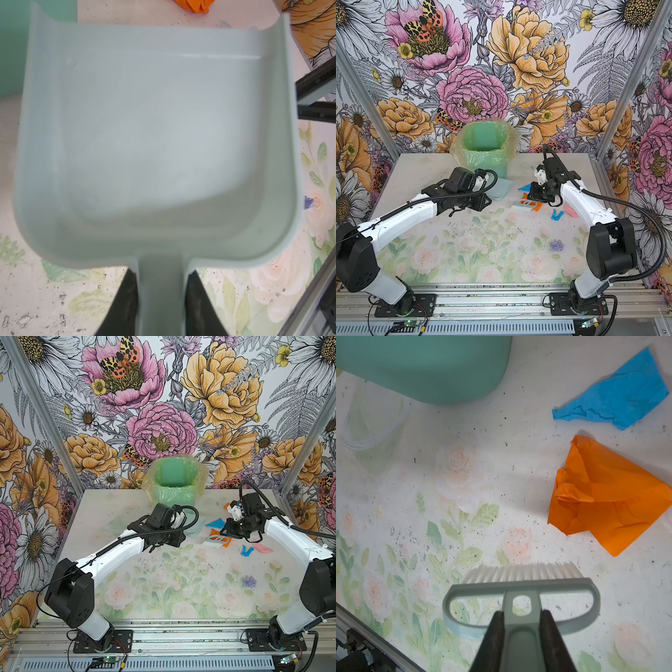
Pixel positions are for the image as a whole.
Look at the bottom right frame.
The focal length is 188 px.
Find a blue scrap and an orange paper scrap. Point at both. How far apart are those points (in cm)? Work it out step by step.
Blue scrap: at (616, 399), depth ≈ 18.1 cm
Orange paper scrap: at (607, 498), depth ≈ 18.4 cm
Gap across the image ≈ 8.9 cm
Depth gap = 18.4 − 18.1 = 0.3 cm
Distance = √(gap across the image² + depth gap²) = √(8.9² + 0.3²) = 8.9 cm
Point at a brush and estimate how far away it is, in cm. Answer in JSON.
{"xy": [521, 583], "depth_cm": 11.6}
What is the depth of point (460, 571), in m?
0.302
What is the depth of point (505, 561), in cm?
26.3
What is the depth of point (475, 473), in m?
0.274
